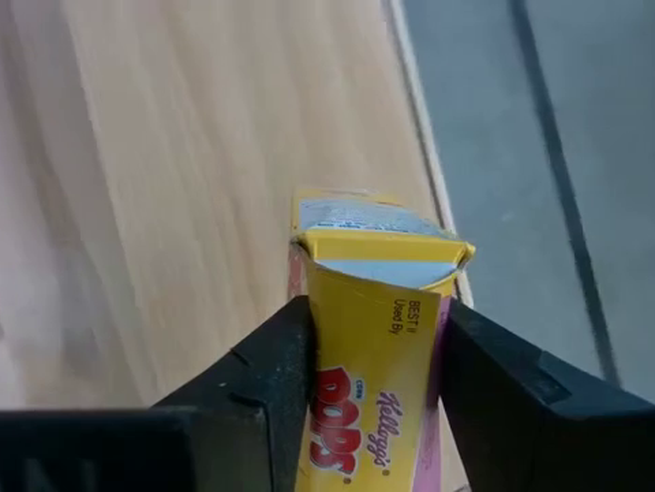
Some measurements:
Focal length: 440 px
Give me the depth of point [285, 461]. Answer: About 74 millimetres.
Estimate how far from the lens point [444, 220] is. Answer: About 320 millimetres.
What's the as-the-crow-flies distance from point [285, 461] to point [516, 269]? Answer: About 1453 millimetres.
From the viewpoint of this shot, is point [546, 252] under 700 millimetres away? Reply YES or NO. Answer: NO.
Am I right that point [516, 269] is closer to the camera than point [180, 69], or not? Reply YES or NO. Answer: NO.
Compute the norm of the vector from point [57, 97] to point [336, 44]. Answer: About 174 millimetres.
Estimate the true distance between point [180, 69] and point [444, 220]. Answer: About 199 millimetres.
